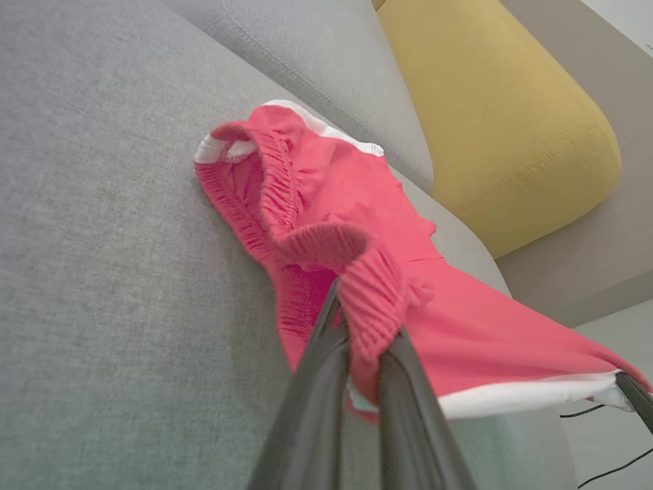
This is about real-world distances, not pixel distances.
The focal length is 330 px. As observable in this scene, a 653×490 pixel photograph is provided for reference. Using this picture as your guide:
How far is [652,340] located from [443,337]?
103.0 centimetres

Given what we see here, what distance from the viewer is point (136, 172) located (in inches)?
7.25

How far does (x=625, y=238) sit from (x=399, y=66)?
834 millimetres

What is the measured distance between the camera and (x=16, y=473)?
4.33 inches

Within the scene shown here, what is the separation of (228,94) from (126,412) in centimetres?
23.6

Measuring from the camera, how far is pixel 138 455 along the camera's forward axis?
0.134 metres

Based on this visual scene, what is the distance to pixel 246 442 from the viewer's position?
16.3cm

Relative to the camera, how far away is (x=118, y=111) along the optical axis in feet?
0.642

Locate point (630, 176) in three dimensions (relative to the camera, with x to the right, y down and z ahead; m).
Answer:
(0.755, -0.173, 0.749)

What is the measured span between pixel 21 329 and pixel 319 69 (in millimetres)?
530

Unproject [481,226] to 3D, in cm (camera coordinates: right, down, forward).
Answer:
(37.5, -4.6, 77.8)

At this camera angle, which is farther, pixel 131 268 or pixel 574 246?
pixel 574 246

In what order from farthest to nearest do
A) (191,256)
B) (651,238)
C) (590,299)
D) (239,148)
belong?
(590,299) → (651,238) → (239,148) → (191,256)

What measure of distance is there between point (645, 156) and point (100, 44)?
1.066m

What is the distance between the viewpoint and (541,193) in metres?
0.698

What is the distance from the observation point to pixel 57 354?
13.1 centimetres

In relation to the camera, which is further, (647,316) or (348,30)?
(647,316)

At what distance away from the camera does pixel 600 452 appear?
31.53 inches

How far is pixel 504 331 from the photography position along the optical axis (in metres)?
0.223

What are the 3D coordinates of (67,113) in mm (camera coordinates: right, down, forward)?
(-128, -65, 175)

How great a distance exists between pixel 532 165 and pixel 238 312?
0.703 m

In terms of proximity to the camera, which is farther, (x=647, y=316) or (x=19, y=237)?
(x=647, y=316)

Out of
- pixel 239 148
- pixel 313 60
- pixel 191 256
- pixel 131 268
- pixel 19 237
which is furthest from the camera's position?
pixel 313 60
